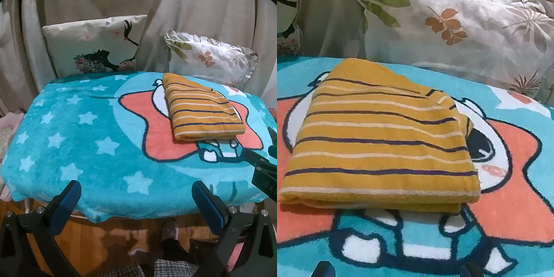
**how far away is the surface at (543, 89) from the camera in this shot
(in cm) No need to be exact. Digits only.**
57

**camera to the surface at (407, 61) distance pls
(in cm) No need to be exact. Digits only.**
52

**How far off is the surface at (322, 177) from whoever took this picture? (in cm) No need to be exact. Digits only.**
24

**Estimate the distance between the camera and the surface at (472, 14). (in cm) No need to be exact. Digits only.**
44

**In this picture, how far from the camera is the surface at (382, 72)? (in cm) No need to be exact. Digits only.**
44

